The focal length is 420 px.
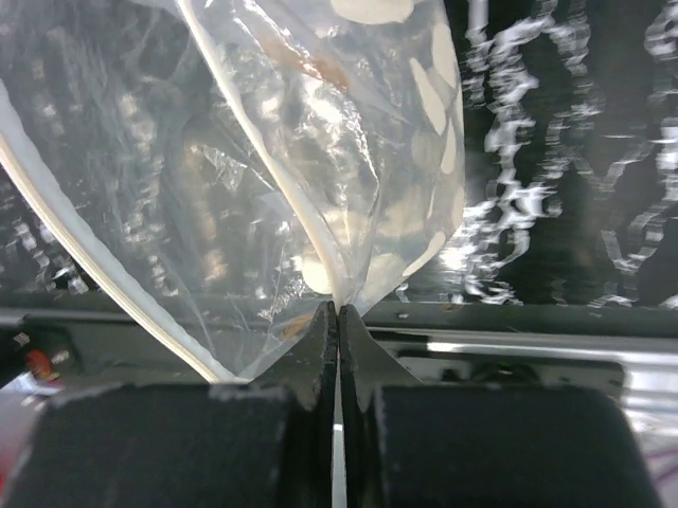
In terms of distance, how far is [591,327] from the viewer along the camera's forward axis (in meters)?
0.349

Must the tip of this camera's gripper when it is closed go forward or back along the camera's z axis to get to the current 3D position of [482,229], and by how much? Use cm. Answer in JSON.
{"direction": "forward", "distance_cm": 18.4}

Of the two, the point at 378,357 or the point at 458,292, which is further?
the point at 458,292

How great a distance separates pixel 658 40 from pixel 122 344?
57.2 cm

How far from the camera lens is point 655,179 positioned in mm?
288

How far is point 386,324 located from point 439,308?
57 mm

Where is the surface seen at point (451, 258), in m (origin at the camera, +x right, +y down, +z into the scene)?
(0.092, 0.000, 0.351)

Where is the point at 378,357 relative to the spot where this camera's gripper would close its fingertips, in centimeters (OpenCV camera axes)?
(1.0, 0.4, -5.2)

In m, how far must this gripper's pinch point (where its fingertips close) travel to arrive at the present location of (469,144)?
0.212

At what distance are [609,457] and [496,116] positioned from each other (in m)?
0.301

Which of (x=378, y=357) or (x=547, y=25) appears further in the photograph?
(x=547, y=25)

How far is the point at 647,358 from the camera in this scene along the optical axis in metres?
0.346

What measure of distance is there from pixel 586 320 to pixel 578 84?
0.190 metres

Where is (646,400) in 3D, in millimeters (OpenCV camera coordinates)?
(267, 125, 361)

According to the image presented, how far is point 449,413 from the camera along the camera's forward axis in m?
0.033

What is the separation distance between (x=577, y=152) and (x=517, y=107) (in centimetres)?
5.4

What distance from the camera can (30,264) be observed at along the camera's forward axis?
1.567 feet

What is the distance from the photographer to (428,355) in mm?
394

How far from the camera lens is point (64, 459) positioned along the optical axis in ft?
0.101

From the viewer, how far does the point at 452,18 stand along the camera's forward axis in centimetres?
27.4

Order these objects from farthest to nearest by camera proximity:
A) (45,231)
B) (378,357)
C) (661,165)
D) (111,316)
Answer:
1. (111,316)
2. (45,231)
3. (661,165)
4. (378,357)

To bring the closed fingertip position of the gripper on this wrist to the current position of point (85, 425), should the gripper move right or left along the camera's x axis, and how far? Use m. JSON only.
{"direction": "left", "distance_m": 0.019}

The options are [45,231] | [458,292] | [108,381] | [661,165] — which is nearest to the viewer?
[661,165]

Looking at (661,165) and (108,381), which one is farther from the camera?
(108,381)

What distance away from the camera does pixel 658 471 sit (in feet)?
1.280

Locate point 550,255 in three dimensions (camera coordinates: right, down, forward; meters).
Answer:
(0.165, -0.002, 0.329)

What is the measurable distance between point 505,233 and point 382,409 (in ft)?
1.059
